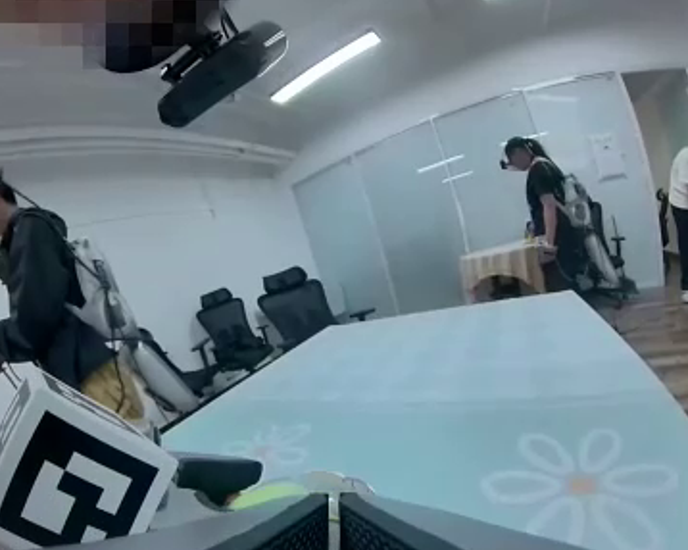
1. How far from the camera would you say pixel (594, 404) is (metres)? Roughly is fine. Return JSON.
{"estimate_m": 0.3}
2. Q: distance between pixel (594, 404) and pixel (450, 281) (metres)? Roughly is fine. Return JSON.
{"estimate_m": 3.3}
3. Of pixel (195, 295) and pixel (450, 281), which has the smaller depth? Return JSON.
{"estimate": "pixel (195, 295)"}
